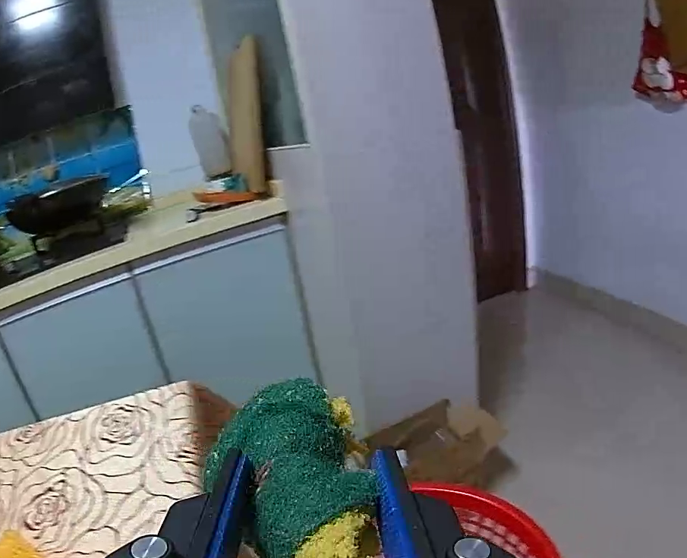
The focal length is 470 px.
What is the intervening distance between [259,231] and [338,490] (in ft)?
3.390

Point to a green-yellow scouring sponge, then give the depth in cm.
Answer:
(308,496), 9.3 cm

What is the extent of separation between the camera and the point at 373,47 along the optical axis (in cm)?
82.2

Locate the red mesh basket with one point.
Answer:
(496, 518)

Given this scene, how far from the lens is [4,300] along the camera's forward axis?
864 mm

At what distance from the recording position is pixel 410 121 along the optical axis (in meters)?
0.890

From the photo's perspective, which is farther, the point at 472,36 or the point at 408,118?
the point at 472,36

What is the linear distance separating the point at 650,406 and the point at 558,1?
1655 millimetres

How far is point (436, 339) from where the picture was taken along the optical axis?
3.448 ft

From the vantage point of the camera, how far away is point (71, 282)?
0.935m

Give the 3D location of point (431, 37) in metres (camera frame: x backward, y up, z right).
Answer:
(-0.863, 0.502, 0.185)

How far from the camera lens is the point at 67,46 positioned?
44.70 inches

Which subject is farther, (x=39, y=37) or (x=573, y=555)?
(x=39, y=37)

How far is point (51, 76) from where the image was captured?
44.98 inches

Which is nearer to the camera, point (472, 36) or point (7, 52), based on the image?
point (7, 52)

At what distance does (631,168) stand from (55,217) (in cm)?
201.9

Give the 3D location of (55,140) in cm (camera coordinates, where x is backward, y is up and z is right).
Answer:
(-128.9, 49.4, -93.1)

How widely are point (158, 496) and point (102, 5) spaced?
156.6 cm

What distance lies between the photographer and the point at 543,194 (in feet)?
7.026
